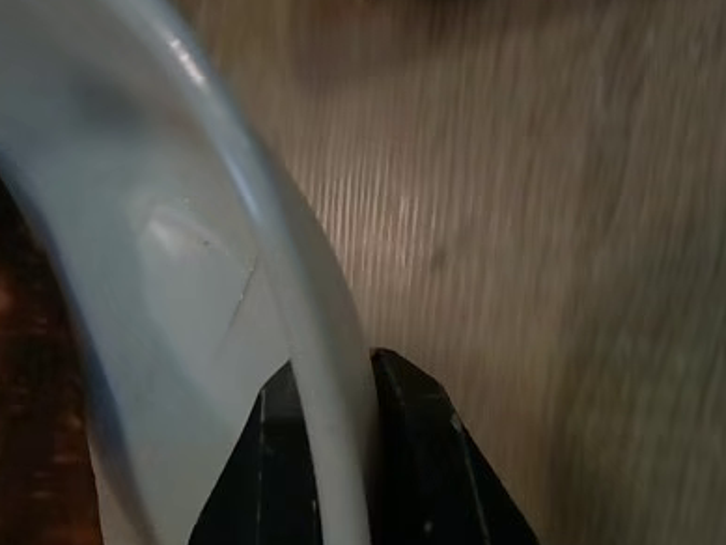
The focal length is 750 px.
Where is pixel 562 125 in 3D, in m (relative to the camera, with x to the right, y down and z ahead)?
(0.037, -0.028, 0.146)

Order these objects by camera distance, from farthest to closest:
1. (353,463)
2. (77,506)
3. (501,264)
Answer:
1. (501,264)
2. (77,506)
3. (353,463)

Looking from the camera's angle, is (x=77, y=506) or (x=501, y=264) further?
(x=501, y=264)

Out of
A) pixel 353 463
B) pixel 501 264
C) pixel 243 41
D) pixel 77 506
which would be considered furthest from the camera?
pixel 243 41

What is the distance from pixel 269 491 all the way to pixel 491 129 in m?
0.106

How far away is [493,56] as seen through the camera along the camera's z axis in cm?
15.7

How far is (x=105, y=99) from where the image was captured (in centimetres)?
11.3

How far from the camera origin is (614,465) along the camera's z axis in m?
0.133

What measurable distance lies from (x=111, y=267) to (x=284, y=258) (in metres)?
0.072

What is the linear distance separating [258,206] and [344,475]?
0.026 metres

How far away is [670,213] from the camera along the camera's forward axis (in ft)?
0.431

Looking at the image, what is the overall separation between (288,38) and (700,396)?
0.452 feet

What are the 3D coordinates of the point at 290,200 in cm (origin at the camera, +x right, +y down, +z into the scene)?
(-0.7, -0.7, 6.9)

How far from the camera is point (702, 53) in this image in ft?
0.424

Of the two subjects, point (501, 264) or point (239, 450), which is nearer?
point (239, 450)

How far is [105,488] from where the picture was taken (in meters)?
0.134

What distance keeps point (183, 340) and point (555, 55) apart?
89 millimetres

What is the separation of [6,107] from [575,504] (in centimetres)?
12.3

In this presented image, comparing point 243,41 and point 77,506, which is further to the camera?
point 243,41

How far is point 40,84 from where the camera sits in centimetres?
11.6

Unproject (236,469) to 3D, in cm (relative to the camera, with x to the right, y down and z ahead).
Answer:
(-1.3, 2.1, 7.7)

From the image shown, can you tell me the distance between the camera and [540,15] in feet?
0.489

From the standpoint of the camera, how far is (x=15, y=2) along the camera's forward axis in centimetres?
10.0
